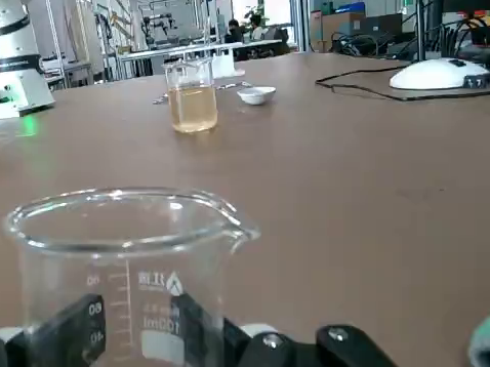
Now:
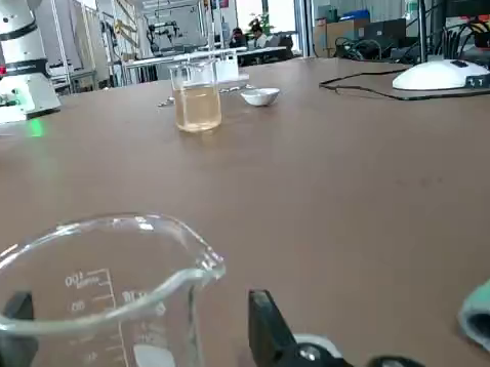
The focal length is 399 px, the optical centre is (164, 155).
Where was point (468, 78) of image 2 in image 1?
[467, 78]
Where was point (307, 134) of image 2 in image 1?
[304, 137]
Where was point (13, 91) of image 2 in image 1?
[6, 88]
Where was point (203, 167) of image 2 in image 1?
[199, 172]
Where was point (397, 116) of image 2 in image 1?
[395, 118]
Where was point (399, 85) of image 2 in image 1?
[396, 84]
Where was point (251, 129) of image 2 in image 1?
[248, 131]
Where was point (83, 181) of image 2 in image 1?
[76, 187]
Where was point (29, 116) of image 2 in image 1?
[22, 113]
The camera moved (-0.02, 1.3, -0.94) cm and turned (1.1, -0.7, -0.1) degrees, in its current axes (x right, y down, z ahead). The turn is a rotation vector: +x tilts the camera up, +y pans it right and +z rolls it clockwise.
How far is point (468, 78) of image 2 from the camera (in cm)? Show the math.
Same point in image 1: (467, 78)
Lens distortion: small
Corrected for the turn = (467, 78) rotated by (-1.1, 0.7, 0.1) degrees = (474, 86)
Disparity in y = 86 - 78 = 8 px, too small to triangulate
Depth ≈ 60.1 cm
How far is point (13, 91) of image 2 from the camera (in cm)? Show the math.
Same point in image 1: (6, 88)
Lens distortion: small
Corrected for the turn = (6, 88) rotated by (-1.1, 0.7, 0.1) degrees = (12, 96)
Disparity in y = 96 - 91 = 5 px, too small to triangulate
Depth ≈ 107.3 cm
